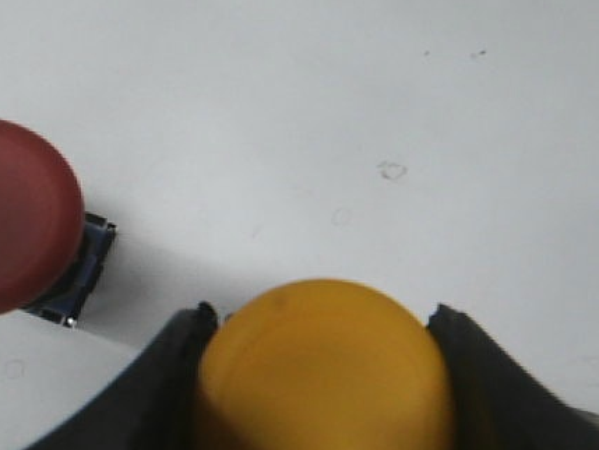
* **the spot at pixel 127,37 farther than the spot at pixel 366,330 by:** 119 mm.
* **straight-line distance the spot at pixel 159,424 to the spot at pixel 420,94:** 176 mm.
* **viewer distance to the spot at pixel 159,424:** 80 mm.
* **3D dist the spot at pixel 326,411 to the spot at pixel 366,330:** 13 mm.
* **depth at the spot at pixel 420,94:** 233 mm.
